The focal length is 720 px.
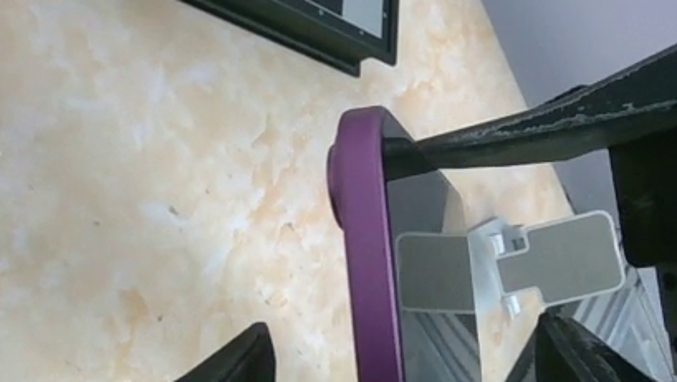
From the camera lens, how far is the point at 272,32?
471 millimetres

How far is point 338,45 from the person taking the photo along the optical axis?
0.488 meters

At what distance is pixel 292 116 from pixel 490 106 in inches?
9.35

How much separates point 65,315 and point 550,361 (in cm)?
29.5

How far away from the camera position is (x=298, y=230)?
47.3cm

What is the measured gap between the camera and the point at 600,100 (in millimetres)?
172

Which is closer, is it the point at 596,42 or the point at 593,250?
the point at 593,250

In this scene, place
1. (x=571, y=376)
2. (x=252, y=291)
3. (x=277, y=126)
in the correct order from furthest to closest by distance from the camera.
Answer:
(x=277, y=126)
(x=252, y=291)
(x=571, y=376)

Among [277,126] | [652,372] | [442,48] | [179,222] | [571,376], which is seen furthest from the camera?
[652,372]

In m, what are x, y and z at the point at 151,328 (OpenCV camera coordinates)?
(-0.100, 0.075, 0.393)

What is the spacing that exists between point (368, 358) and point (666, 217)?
0.427 ft

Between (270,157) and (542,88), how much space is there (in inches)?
14.78

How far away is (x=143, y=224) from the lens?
0.399 meters

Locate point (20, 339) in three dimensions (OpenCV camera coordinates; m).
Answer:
(-0.148, 0.071, 0.348)

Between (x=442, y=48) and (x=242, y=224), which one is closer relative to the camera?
(x=242, y=224)

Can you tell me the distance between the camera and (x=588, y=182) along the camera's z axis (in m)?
0.761

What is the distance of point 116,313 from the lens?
1.253 ft

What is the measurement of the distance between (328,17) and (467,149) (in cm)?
30.4

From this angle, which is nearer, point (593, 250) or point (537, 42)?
point (593, 250)

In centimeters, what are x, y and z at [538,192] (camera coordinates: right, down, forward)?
(19.7, 0.2, 68.7)

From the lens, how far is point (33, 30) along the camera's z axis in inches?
14.75

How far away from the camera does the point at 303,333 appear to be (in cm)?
46.5

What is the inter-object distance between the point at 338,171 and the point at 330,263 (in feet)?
1.216
